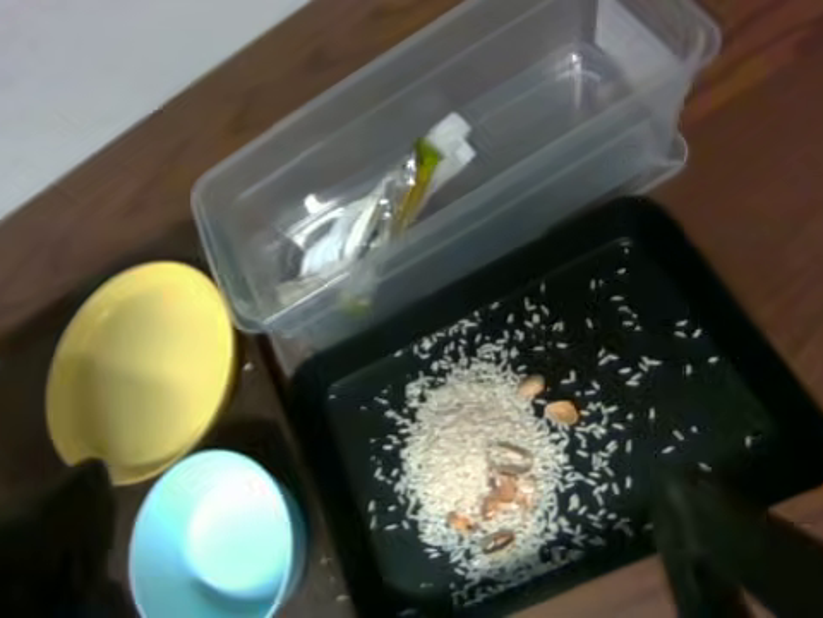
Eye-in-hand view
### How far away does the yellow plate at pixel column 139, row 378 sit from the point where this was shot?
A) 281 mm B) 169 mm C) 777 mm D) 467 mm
D

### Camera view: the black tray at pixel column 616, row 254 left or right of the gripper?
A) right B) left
A

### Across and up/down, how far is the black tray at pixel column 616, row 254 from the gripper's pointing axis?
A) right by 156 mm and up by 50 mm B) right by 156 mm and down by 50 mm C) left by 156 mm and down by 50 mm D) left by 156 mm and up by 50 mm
B

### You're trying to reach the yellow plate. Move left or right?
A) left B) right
A

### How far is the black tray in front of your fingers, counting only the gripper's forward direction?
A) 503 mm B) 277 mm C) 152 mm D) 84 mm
B

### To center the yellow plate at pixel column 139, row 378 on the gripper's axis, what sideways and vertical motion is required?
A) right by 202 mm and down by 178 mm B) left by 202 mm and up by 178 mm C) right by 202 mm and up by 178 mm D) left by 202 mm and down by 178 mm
D

